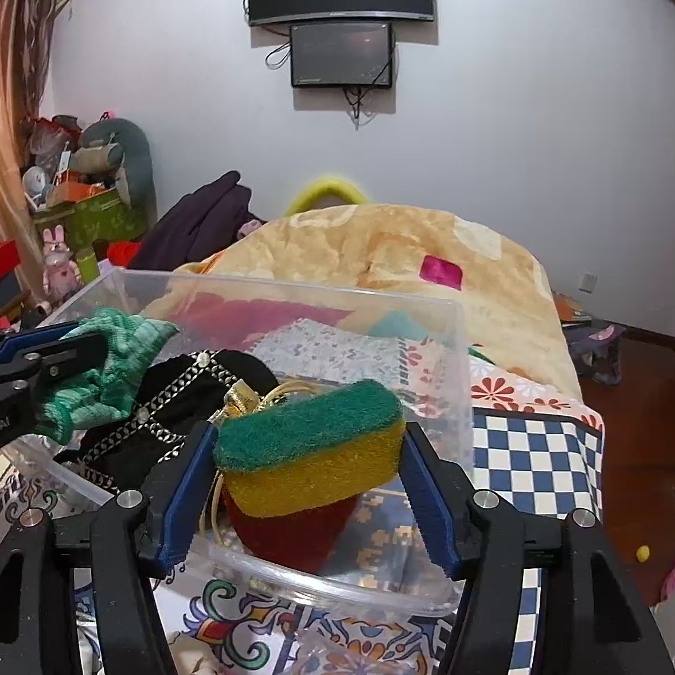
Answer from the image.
[INFO] the sponge near (287,459) measured length: 5.8 centimeters
